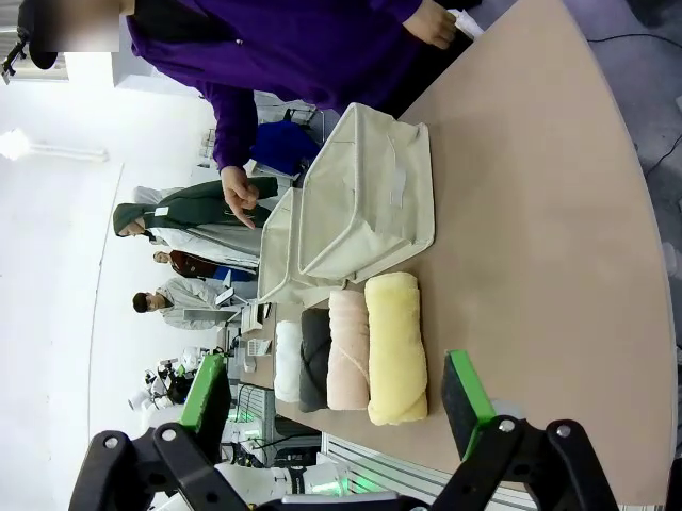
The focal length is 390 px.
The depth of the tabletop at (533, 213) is 38.6 centimetres.
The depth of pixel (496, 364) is 40.7 centimetres.
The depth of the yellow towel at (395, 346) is 50.9 centimetres.
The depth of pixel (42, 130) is 404.6 centimetres.
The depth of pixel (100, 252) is 448.4 centimetres.
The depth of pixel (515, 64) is 41.9 centimetres.
